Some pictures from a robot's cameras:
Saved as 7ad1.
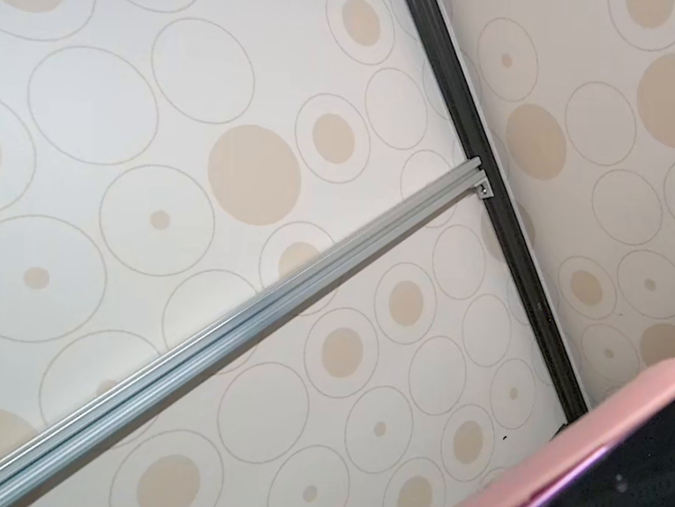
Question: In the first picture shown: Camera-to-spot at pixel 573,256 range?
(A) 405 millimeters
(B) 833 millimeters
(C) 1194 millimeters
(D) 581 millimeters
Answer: B

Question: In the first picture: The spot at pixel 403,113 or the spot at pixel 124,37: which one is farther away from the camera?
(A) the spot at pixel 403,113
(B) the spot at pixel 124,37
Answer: A

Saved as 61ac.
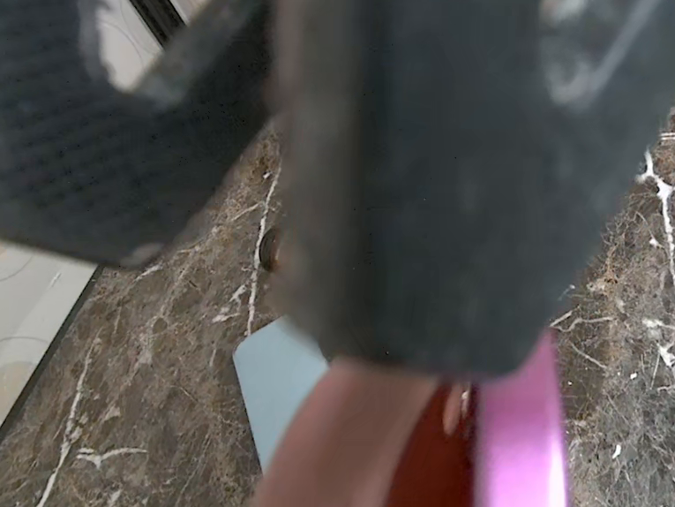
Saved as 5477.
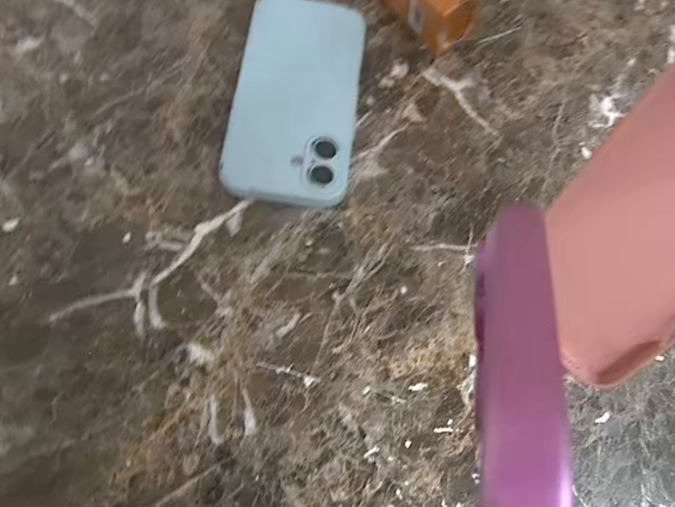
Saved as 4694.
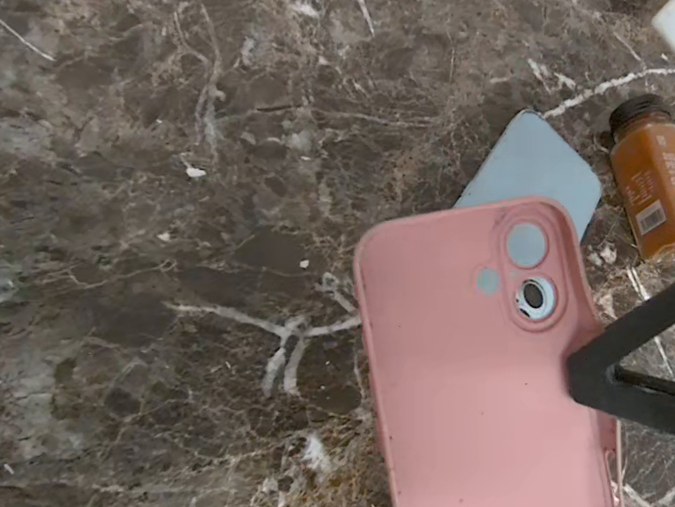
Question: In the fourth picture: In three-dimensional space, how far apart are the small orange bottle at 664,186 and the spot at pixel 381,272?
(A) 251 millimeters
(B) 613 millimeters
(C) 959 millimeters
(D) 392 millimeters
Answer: A

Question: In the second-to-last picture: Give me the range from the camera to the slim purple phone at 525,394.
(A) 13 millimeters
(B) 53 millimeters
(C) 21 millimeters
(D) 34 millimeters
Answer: B

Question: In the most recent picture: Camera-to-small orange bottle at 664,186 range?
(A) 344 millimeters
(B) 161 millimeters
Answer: A

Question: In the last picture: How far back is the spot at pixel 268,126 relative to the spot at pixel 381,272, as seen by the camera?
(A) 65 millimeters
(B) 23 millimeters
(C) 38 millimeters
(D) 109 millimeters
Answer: D

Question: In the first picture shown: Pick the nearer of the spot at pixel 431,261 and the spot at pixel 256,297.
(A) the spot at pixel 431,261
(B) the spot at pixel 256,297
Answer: B

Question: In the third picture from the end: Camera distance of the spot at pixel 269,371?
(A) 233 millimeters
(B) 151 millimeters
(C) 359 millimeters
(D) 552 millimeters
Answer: D

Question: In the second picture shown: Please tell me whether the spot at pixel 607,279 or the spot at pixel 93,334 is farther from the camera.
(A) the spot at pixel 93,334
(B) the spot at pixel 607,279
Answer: A

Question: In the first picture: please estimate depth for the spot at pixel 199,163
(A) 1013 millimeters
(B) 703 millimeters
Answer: B

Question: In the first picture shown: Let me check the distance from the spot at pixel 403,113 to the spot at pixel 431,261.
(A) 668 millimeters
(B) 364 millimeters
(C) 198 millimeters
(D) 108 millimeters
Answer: C

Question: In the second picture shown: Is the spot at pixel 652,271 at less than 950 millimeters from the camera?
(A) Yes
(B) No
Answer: A

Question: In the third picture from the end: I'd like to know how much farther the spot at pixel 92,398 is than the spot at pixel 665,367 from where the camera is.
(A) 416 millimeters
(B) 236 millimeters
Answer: B

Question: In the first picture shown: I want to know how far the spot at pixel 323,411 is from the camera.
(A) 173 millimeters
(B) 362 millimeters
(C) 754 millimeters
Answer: C

